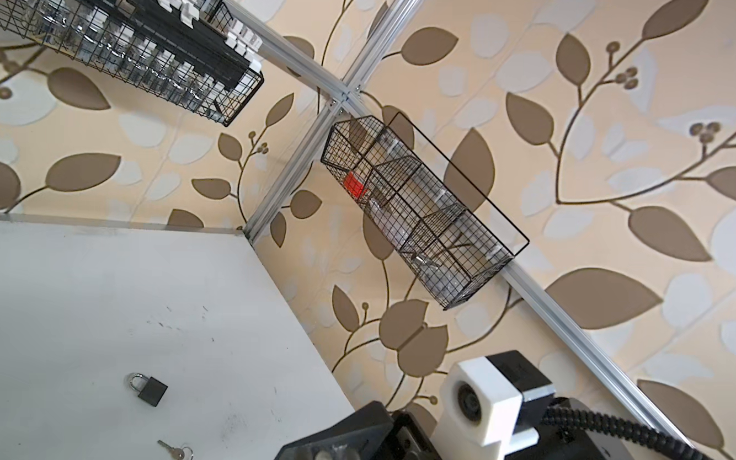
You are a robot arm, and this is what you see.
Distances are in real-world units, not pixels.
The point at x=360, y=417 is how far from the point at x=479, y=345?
approx. 0.541 m
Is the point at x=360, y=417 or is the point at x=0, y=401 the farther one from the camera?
the point at x=0, y=401
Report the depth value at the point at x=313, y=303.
approx. 0.903 m
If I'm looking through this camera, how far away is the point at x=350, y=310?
approx. 0.853 m
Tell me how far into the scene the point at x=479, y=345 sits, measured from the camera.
approx. 0.717 m
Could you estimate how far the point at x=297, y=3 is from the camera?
approx. 0.658 m
